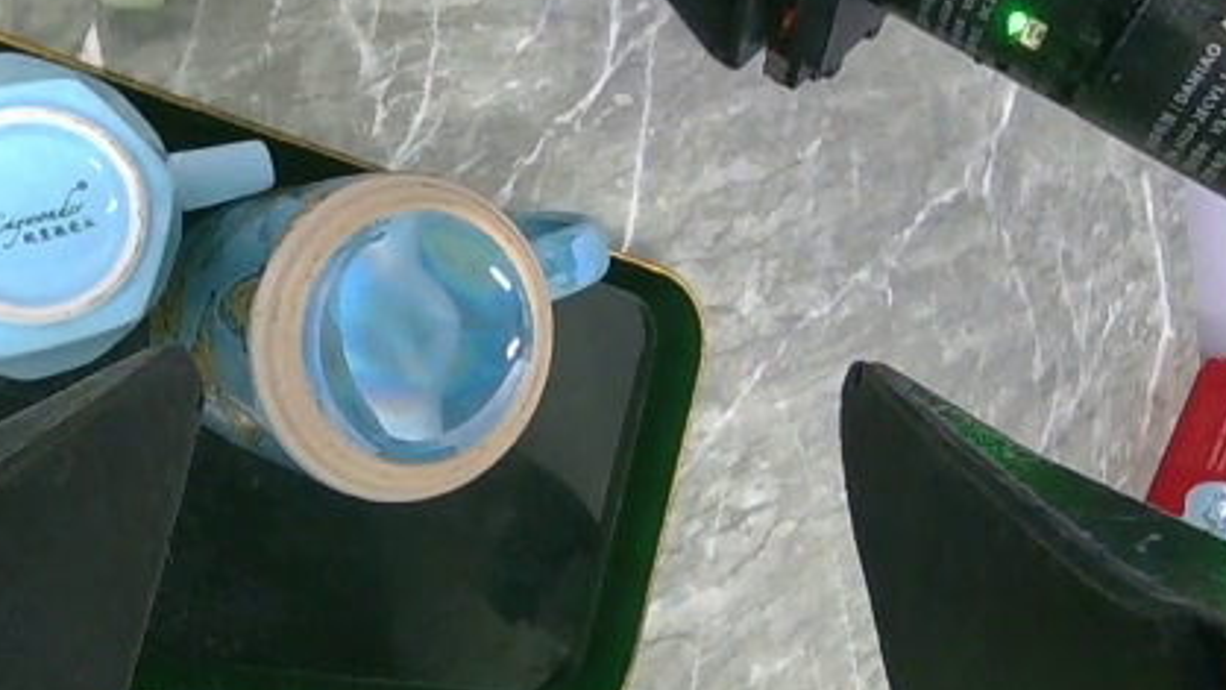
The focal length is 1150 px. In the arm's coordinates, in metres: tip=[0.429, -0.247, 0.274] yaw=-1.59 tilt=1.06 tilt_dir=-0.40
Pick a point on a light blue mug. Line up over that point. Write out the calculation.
Light blue mug: pixel (365, 321)
Where the gripper would land: (103, 336)
Error right in the picture ≈ 0.038 m
Error up in the picture ≈ 0.006 m
Picture right, in the arm's axes = (cos(yaw), sin(yaw)) = (cos(-1.59), sin(-1.59)) = (-0.019, -1.000)
Picture up, in the arm's axes = (-sin(yaw), cos(yaw)) = (1.000, -0.019)
Move = error right * picture right + error up * picture up = 0.038 * (-0.019, -1.000) + 0.006 * (1.000, -0.019) = (0.005, -0.038) m
Target = tip + move = (0.429, -0.247) + (0.005, -0.038) = (0.434, -0.285) m
Length of the move = sqrt(0.005^2 + (-0.038)^2) = 0.038 m
Lined up before moving (within 0.02 m)? 0.038 >= 0.02, so no
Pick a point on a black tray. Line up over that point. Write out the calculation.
Black tray: pixel (482, 609)
Where the gripper would land: (103, 336)
Error right in the picture ≈ 0.139 m
Error up in the picture ≈ -0.102 m
Picture right, in the arm's axes = (cos(yaw), sin(yaw)) = (cos(-1.59), sin(-1.59)) = (-0.019, -1.000)
Picture up, in the arm's axes = (-sin(yaw), cos(yaw)) = (1.000, -0.019)
Move = error right * picture right + error up * picture up = 0.139 * (-0.019, -1.000) + (-0.102) * (1.000, -0.019) = (-0.105, -0.137) m
Target = tip + move = (0.429, -0.247) + (-0.105, -0.137) = (0.324, -0.384) m
Length of the move = sqrt((-0.105)^2 + (-0.137)^2) = 0.173 m
Lined up before moving (within 0.02 m)? 0.173 >= 0.02, so no
